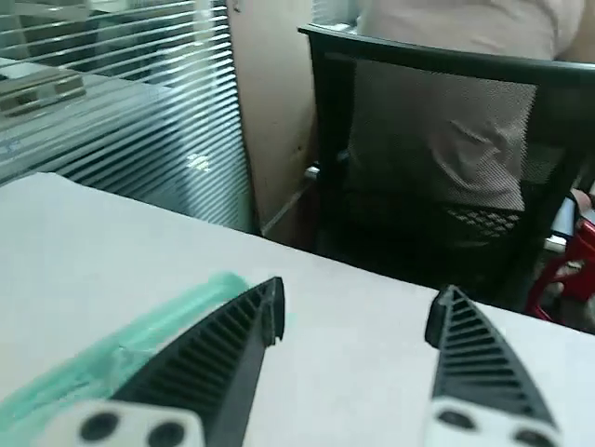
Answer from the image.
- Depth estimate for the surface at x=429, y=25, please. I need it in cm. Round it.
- Roughly 68 cm from the viewpoint.
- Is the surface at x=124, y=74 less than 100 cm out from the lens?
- Yes.
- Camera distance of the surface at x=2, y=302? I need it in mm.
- The depth is 458 mm.
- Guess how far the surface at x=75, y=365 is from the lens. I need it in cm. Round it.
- Roughly 40 cm from the viewpoint.
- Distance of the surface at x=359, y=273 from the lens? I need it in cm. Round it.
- About 49 cm.
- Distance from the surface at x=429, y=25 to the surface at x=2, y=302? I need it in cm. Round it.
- Roughly 70 cm in a straight line.
